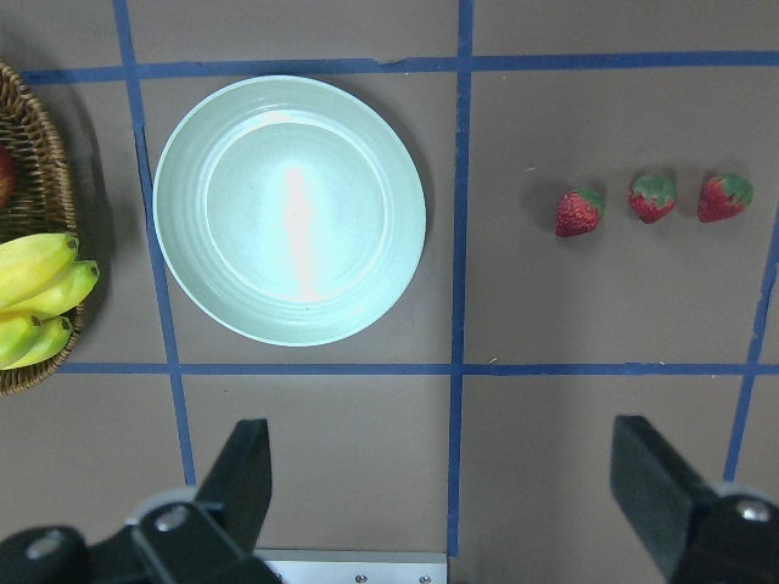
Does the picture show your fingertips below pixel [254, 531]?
no
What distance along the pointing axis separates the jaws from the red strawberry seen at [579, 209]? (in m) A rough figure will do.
0.26 m
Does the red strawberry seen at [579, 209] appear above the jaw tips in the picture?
yes
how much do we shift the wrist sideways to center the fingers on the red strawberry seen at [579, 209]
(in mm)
right: 110 mm
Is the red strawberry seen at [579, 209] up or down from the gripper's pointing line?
up
